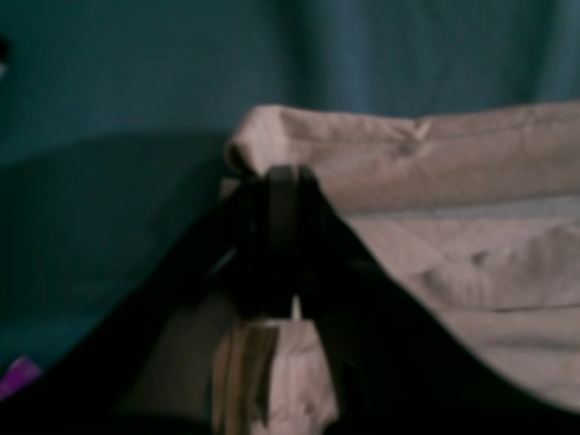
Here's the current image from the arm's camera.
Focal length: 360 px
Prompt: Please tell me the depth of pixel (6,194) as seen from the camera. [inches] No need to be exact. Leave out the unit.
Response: 5

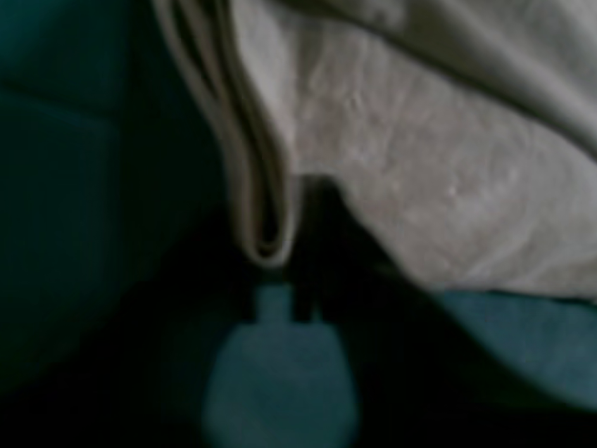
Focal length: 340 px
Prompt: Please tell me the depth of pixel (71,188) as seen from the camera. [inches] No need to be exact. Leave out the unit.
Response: 3

